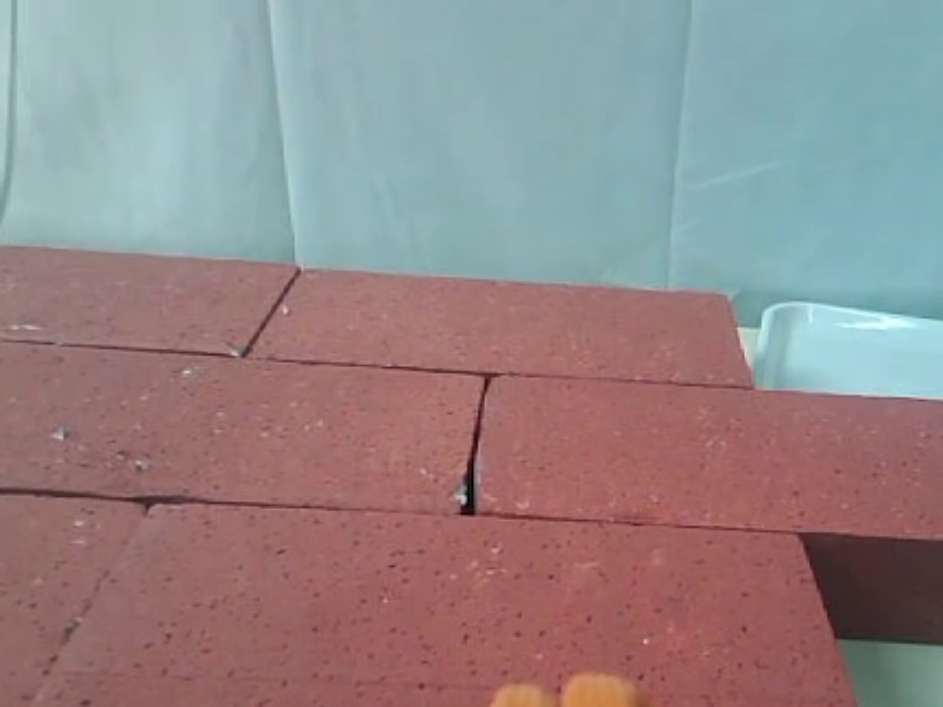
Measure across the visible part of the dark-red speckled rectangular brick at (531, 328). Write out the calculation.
True size ≈ 23.5 cm
Endpoints: (277, 314), (739, 341)
Size in pixels = √((739 − 277)² + (341 − 314)²) = 463 px
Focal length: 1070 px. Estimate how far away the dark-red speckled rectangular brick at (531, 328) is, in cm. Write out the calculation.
Distance = focal length × true size / size in pixels = 1070 × 23.5 / 463 = 54.3 cm
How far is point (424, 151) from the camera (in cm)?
69.6
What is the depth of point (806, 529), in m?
0.403
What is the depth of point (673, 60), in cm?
65.7
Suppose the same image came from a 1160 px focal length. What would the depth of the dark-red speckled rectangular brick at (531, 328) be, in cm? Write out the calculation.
Distance = focal length × true size / size in pixels = 1160 × 23.5 / 463 = 58.9 cm
